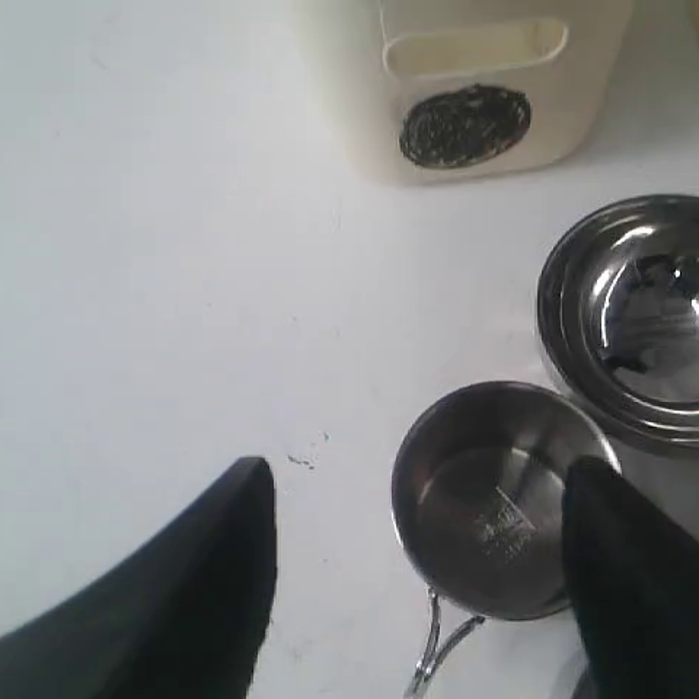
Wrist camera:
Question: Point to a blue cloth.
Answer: Not found.

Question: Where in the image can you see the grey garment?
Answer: Grey garment not visible.

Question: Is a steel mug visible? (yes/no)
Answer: Yes.

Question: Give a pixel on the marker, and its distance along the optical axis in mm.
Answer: Not found.

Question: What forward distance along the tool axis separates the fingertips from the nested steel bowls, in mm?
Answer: About 200 millimeters.

